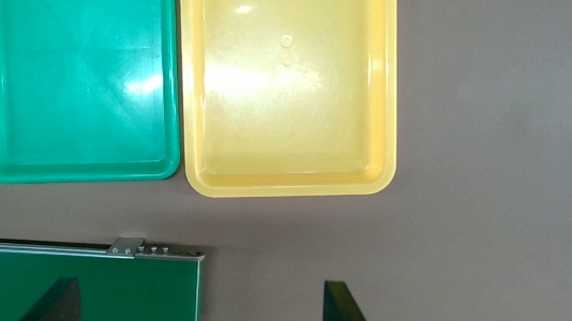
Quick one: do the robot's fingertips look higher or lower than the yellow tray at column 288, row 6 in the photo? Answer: lower
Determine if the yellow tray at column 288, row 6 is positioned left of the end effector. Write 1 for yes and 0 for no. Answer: 0
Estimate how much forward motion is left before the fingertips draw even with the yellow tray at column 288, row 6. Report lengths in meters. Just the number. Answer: 0.393
